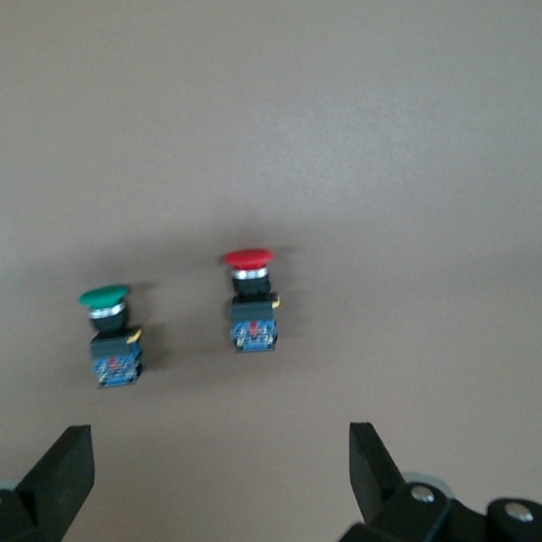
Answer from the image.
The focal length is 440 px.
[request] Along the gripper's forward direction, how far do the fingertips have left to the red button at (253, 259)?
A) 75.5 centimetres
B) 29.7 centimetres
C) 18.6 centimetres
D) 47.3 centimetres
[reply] C
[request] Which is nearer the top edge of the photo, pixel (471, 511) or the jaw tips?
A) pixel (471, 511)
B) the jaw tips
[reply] B
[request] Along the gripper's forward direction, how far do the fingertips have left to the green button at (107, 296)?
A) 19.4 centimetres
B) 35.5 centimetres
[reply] A
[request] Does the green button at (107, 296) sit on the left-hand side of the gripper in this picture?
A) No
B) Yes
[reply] B
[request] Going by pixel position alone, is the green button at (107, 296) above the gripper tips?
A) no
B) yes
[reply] B
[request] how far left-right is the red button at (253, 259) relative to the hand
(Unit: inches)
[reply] right: 0.6 inches
